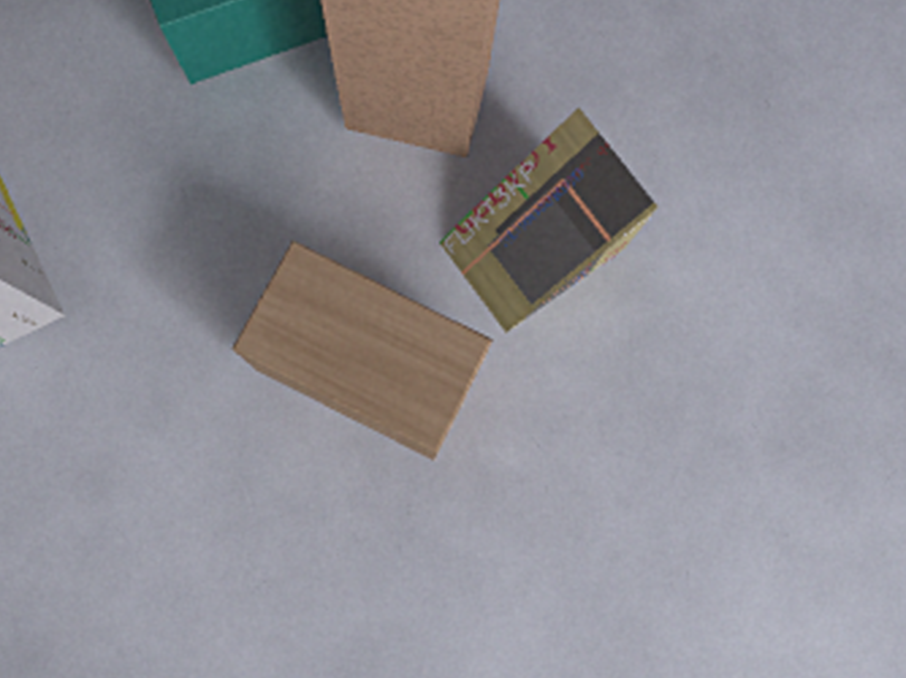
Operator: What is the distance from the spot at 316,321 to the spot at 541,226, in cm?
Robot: 8.5
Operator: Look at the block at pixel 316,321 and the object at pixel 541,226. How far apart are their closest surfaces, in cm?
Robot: 1.4
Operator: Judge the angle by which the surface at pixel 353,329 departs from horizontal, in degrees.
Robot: 0
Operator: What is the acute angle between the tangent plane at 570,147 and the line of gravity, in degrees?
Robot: 48
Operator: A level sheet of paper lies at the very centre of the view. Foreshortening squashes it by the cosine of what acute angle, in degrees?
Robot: 10
